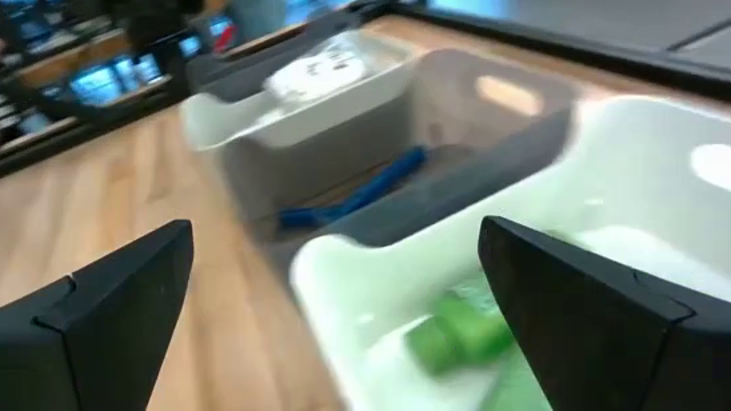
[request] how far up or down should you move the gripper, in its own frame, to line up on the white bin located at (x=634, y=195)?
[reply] 3.9 centimetres down.
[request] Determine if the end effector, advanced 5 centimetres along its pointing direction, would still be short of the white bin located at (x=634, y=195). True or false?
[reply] True.
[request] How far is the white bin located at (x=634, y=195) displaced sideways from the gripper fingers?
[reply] 16.7 centimetres right.
